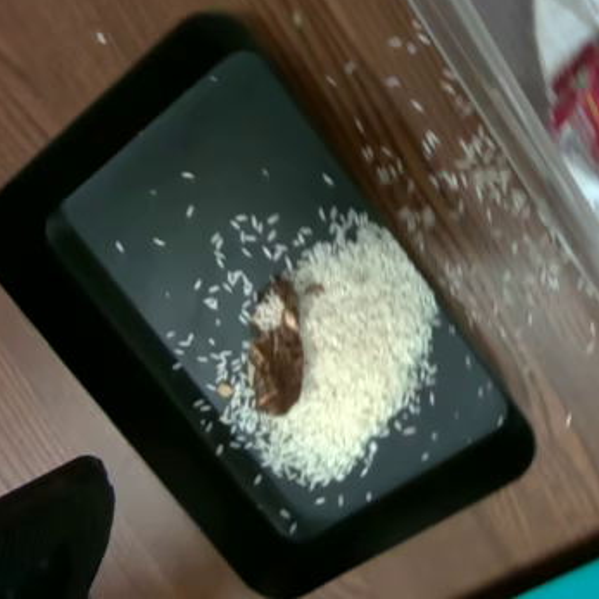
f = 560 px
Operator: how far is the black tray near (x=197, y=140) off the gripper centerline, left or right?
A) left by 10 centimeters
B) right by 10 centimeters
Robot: A
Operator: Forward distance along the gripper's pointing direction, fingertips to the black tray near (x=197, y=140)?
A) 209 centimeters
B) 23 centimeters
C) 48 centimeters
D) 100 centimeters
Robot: B
